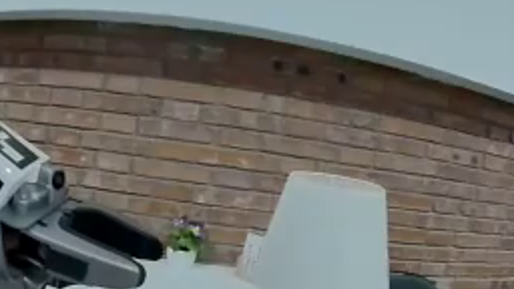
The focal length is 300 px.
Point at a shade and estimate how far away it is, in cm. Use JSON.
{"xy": [322, 255], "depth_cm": 38.5}
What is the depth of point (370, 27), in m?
0.73
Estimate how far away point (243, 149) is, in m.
0.87
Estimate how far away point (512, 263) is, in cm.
105.6
